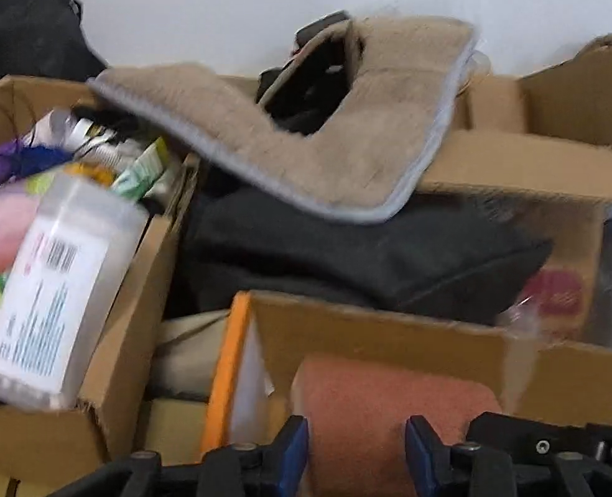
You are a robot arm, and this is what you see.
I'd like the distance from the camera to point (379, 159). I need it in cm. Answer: 29.2 cm
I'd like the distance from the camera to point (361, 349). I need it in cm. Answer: 20.7 cm
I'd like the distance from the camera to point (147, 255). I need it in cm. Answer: 20.5 cm
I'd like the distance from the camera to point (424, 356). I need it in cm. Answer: 21.0 cm
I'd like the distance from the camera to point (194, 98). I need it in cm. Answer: 31.2 cm
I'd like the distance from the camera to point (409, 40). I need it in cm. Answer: 39.9 cm
